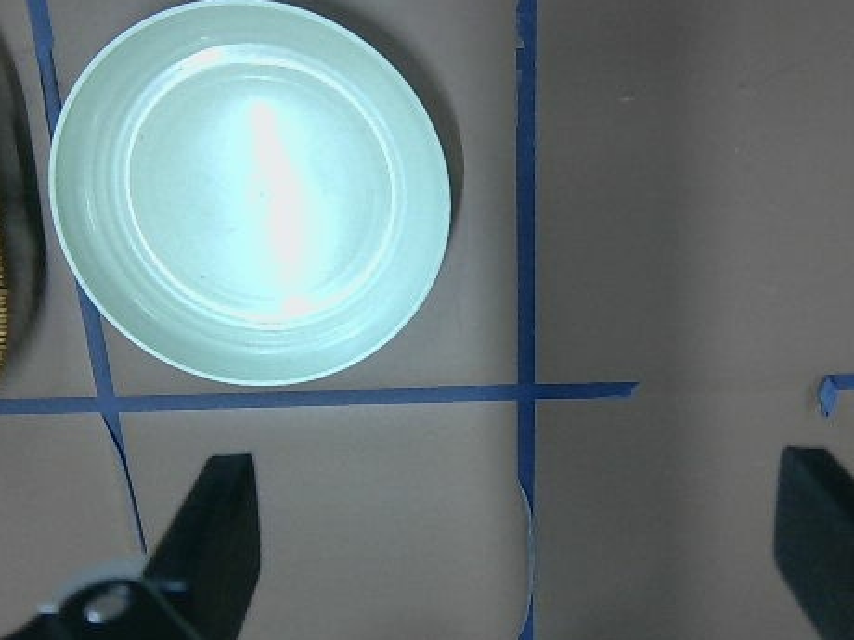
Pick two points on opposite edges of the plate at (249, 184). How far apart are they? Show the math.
Actual size ≈ 19.6 cm
Edge pixels: (51, 192), (448, 192)
Size in pixels = 448 - 51 = 397 px
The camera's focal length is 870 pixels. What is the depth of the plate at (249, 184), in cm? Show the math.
Depth = focal length · actual size / size in pixels = 870 · 19.6 / 397 = 43.0 cm
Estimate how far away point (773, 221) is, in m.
0.457
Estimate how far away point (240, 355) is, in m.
0.464
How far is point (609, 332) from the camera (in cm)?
47.8
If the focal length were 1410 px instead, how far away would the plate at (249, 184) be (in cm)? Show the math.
Depth = focal length · actual size / size in pixels = 1410 · 19.6 / 397 = 69.6 cm
